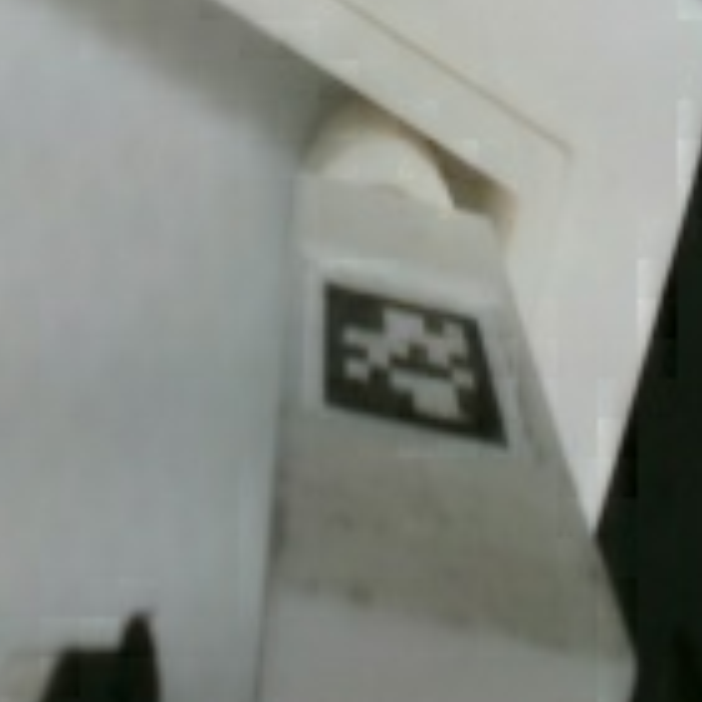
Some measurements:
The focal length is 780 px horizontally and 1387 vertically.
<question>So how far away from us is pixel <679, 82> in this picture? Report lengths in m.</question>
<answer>~0.131 metres</answer>
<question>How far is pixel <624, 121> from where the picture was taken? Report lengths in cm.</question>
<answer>~13.2 centimetres</answer>
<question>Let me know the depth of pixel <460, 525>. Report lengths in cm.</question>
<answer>~7.7 centimetres</answer>
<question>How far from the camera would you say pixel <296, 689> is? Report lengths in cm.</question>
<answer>~6.9 centimetres</answer>
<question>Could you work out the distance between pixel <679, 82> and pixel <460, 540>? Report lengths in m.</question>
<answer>~0.081 metres</answer>
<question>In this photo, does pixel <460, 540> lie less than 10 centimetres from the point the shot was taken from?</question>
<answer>Yes</answer>
